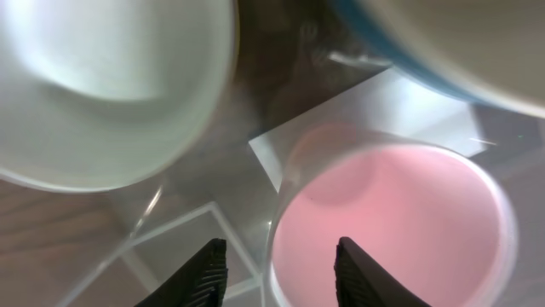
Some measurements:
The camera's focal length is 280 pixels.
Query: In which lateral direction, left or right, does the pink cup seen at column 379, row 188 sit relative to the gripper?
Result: Right.
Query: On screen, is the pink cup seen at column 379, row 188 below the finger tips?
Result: No.
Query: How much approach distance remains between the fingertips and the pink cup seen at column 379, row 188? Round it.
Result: 7 cm.
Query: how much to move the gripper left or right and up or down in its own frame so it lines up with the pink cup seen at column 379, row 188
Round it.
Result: 6 cm right, 2 cm down.
